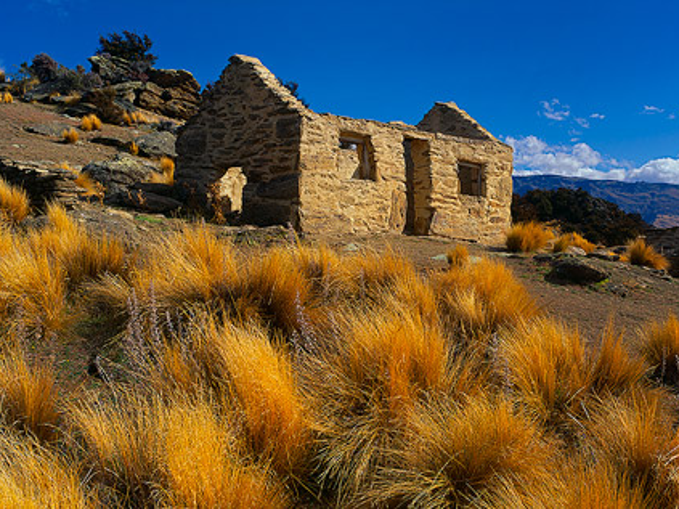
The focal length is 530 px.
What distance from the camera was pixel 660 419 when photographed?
2.51 m

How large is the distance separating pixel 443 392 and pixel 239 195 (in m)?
8.61

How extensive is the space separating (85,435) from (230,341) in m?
0.73

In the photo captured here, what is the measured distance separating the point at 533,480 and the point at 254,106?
997 cm

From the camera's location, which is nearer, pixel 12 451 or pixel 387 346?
pixel 12 451

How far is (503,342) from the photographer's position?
124 inches

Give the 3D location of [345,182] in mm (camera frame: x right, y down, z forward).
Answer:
(261, -1421, 10642)

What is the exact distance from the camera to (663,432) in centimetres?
224

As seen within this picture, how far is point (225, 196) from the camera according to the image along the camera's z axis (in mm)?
10222

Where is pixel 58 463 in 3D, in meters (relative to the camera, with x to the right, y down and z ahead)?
(-0.96, 0.75, 2.17)

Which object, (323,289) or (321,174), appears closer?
(323,289)

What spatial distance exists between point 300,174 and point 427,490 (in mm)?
8081

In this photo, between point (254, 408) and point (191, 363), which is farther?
point (191, 363)

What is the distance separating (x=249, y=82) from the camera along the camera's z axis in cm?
1105

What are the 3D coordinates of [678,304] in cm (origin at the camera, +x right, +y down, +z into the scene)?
(478, 71, 664)

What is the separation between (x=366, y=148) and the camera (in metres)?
11.5

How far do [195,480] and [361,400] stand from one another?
101 cm

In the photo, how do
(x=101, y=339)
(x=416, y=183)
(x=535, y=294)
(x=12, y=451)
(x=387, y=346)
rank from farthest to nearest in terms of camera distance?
(x=416, y=183)
(x=535, y=294)
(x=101, y=339)
(x=387, y=346)
(x=12, y=451)

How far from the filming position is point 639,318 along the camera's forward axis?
554cm

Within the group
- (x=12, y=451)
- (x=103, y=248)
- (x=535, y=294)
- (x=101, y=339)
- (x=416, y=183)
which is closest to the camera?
(x=12, y=451)

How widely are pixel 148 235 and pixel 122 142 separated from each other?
43.4 feet

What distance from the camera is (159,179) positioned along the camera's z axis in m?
11.7

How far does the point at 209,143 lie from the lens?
467 inches
